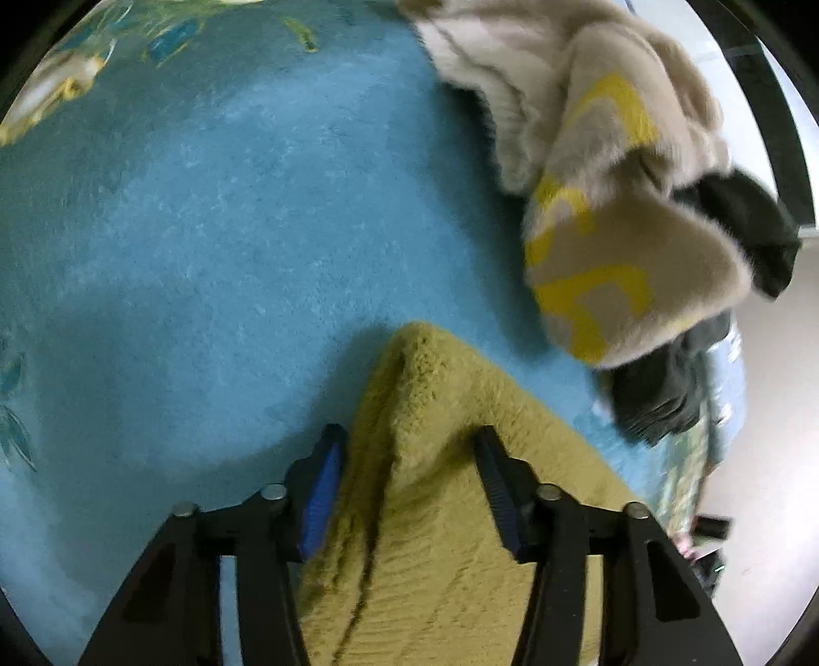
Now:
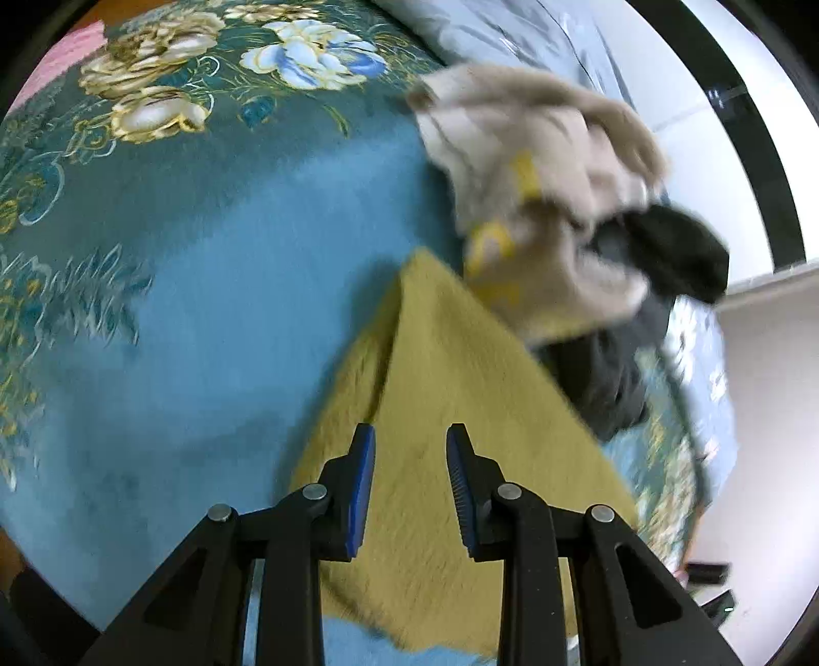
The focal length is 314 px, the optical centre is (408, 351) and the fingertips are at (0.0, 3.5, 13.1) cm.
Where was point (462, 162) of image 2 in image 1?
[502, 83]
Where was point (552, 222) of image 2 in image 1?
[638, 185]
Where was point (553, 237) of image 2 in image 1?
[642, 204]
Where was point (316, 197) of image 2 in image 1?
[264, 144]
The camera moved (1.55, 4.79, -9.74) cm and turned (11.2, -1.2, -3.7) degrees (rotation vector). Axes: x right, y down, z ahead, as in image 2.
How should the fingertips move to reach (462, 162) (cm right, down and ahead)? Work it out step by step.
Match in image 1: (502, 83)
Lens distortion: too large to triangulate
Depth by eye ≈ 26.3 cm
Right of the camera ≈ 5.3 cm
Down from the camera ≈ -18.4 cm
Offset = (right, down, depth) - fingertips = (5.3, -18.4, 26.3) - (0.0, 3.5, 13.1) = (5.3, -21.9, 13.2) cm
If I closed now, would that point be between the fingertips? no
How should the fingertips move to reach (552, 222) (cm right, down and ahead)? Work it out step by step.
Match in image 1: (638, 185)
Lens distortion: too large to triangulate
Depth by eye ≈ 19.1 cm
Right of the camera ≈ 10.1 cm
Down from the camera ≈ -9.1 cm
Offset = (right, down, depth) - fingertips = (10.1, -9.1, 19.1) - (0.0, 3.5, 13.1) = (10.1, -12.6, 6.0) cm
If I closed now, would that point be between the fingertips? no
